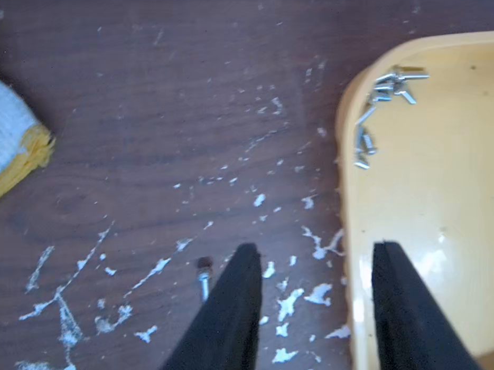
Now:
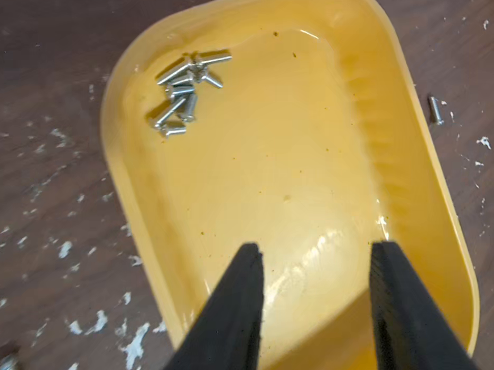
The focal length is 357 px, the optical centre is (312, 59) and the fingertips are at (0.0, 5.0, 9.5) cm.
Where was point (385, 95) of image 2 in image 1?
out of view
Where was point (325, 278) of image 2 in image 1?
[461, 321]
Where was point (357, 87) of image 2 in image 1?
out of view
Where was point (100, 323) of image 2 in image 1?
[269, 272]
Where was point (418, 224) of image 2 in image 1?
out of view
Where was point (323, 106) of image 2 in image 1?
out of view
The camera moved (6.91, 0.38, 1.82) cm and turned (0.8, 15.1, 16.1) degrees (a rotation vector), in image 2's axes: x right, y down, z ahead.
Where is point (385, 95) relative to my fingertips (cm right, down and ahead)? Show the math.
Same point in image 1: out of view, so can't triangulate
Depth ≈ 24.0 cm
Right of the camera ≈ 5.0 cm
Down from the camera ≈ 2.2 cm
Offset = (right, down, depth) - fingertips = (5.0, 2.2, 24.0) - (0.0, 5.0, 9.5) = (5.0, -2.8, 14.5) cm
Would closing now pinch that exact spot? no
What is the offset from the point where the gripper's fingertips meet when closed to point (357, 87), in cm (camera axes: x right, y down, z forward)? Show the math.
Same point in image 1: out of view, so can't triangulate
Depth ≈ 26.4 cm
Right of the camera ≈ 3.3 cm
Down from the camera ≈ 1.9 cm
Offset = (right, down, depth) - fingertips = (3.3, 1.9, 26.4) - (0.0, 5.0, 9.5) = (3.3, -3.1, 16.9) cm
Would closing now pinch that exact spot? no
